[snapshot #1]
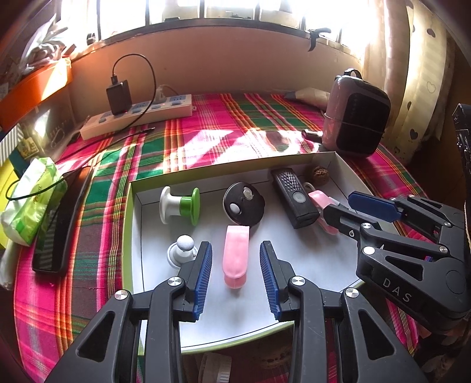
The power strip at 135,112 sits twenty-eight centimetres from the camera.
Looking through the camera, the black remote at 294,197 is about seventeen centimetres away.
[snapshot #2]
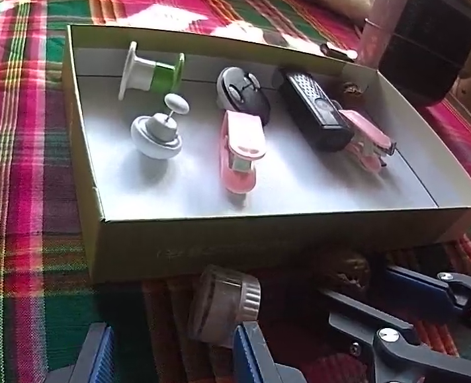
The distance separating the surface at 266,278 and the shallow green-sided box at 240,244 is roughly three centimetres.
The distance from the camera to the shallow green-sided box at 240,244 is fifteen centimetres.
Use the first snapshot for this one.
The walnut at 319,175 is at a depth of nineteen centimetres.
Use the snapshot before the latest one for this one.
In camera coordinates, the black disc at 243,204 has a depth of sixteen centimetres.
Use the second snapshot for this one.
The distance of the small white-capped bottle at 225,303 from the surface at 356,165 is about seventeen centimetres.
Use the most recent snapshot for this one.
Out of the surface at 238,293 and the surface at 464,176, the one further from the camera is the surface at 464,176.
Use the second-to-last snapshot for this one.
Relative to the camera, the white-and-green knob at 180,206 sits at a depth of fifteen centimetres.
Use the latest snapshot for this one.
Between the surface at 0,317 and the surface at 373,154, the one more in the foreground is the surface at 0,317.
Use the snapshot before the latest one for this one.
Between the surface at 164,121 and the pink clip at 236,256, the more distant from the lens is the surface at 164,121.
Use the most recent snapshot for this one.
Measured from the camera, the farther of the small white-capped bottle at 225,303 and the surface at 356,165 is the surface at 356,165.
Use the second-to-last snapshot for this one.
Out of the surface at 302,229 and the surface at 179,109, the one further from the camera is the surface at 179,109.
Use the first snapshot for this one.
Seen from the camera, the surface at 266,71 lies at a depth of forty centimetres.
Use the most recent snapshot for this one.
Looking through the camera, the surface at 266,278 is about seventeen centimetres away.
